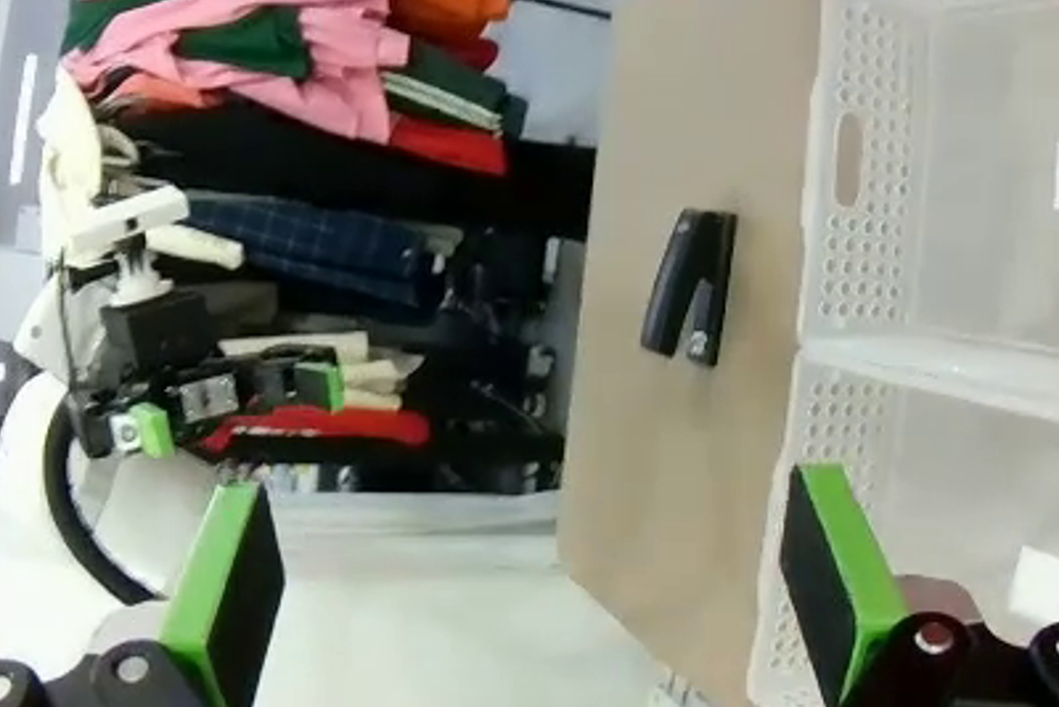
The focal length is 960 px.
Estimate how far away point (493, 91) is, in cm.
192.3
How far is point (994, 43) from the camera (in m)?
0.480
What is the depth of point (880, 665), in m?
0.092
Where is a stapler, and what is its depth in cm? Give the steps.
Location: (687, 287)
Edges: (656, 281), (727, 291)
Span in the image = sqrt((727 - 656)^2 + (291 - 281)^2) = 72 px
Real span: about 5.5 cm
Depth = focal length * real span / span in the image = 960 * 5.5 / 72 = 73.3 cm
